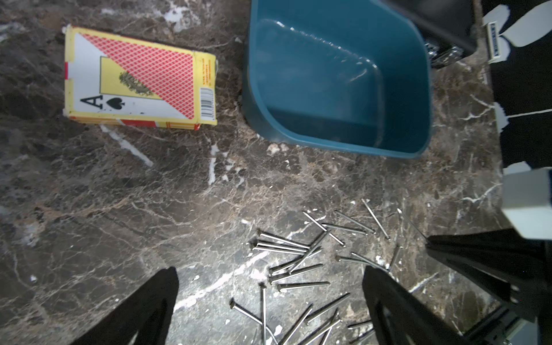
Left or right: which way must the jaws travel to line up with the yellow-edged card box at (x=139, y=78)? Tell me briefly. Left, as far as I can tell.
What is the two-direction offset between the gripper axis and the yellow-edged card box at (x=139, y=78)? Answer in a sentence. It's 0.109 m left and 0.078 m up in the gripper's frame.
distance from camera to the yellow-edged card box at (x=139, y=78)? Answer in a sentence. I'd say 0.161 m.
